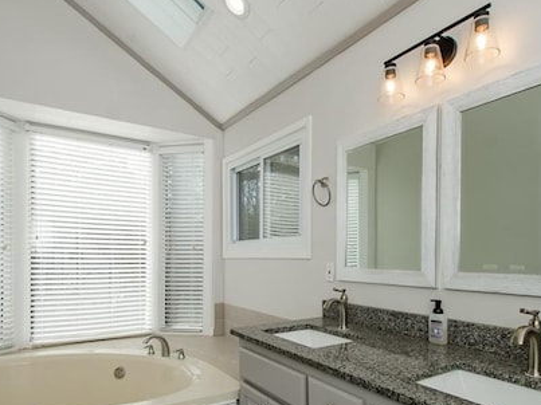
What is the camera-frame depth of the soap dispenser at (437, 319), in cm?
147.5
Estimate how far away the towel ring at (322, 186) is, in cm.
216.0
